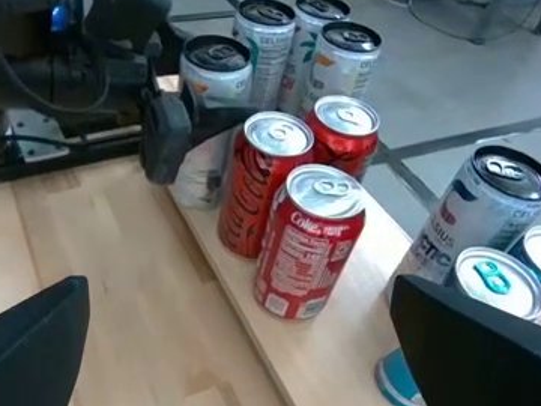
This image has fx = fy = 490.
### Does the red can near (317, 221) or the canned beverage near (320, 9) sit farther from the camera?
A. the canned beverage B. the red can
A

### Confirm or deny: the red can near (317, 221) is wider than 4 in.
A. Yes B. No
B

